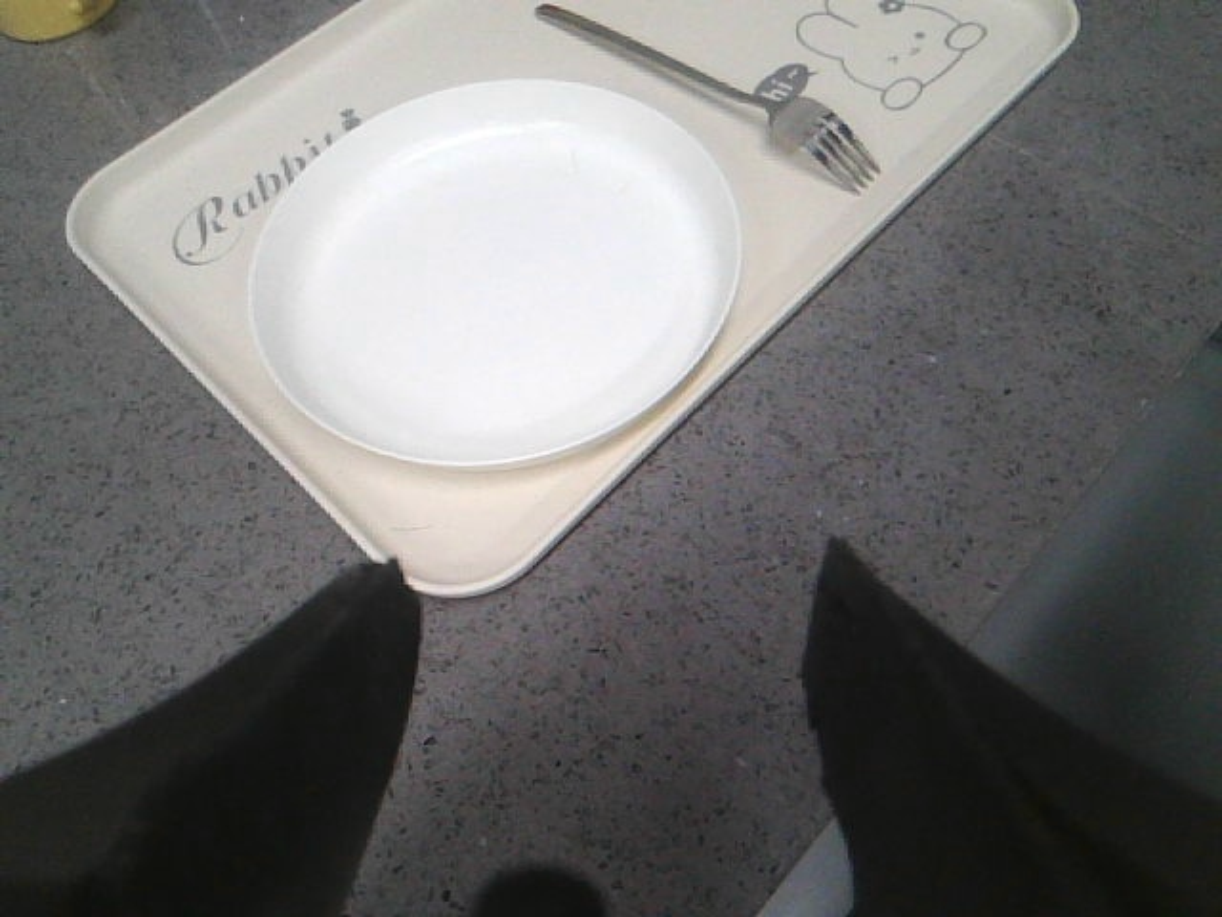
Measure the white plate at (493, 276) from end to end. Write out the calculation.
Physical size ≈ 18.2 cm
Edges: (252, 274), (737, 274)
Size in pixels = 737 - 252 = 485 px
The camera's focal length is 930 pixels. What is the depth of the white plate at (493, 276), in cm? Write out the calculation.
Distance from the camera = focal length · physical size / size in pixels = 930 · 18.2 / 485 = 34.9 cm
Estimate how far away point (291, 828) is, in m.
0.086
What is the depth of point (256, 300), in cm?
34.7
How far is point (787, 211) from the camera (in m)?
0.371
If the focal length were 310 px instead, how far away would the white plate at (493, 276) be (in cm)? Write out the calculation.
Distance from the camera = focal length · physical size / size in pixels = 310 · 18.2 / 485 = 11.6 cm
